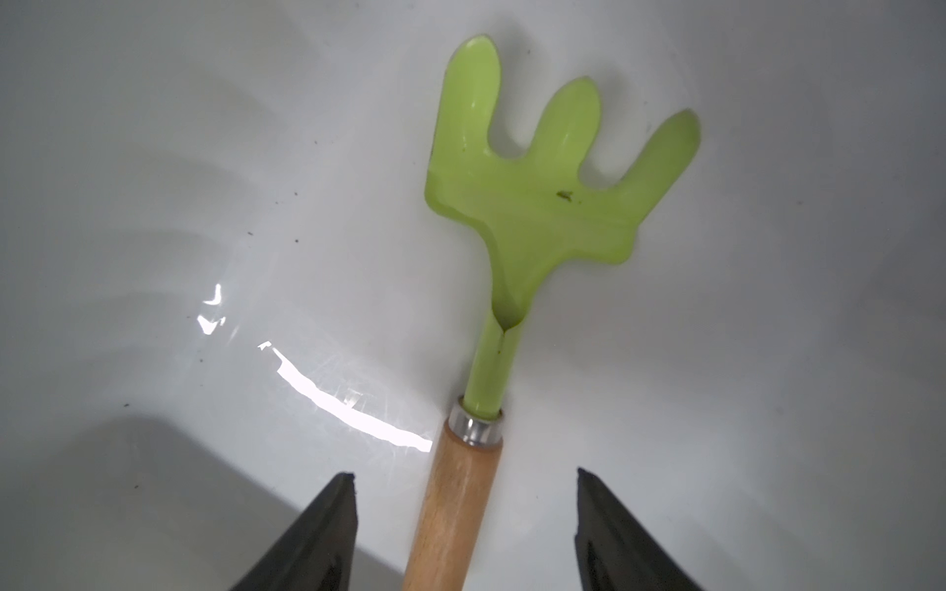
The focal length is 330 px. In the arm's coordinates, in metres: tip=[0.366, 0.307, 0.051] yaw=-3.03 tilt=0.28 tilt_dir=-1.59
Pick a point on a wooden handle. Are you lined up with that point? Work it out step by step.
Wooden handle: pixel (464, 464)
Going straight down, the gripper lands at: (462, 441)
Offset right in the picture ~ 0.000 m
Offset up in the picture ~ -0.008 m
Picture right, in the arm's axes = (cos(yaw), sin(yaw)) = (cos(-3.03), sin(-3.03)) = (-0.994, -0.111)
Picture up, in the arm's axes = (-sin(yaw), cos(yaw)) = (0.111, -0.994)
Move = offset right * picture right + offset up * picture up = 0.000 * (-0.994, -0.111) + (-0.008) * (0.111, -0.994) = (-0.001, 0.008) m
Target = tip + move = (0.366, 0.307) + (-0.001, 0.008) = (0.365, 0.315) m
Distance to move = sqrt((-0.001)**2 + 0.008**2) = 0.008 m
Lined up (within 0.02 m)? 0.008 < 0.02, so yes
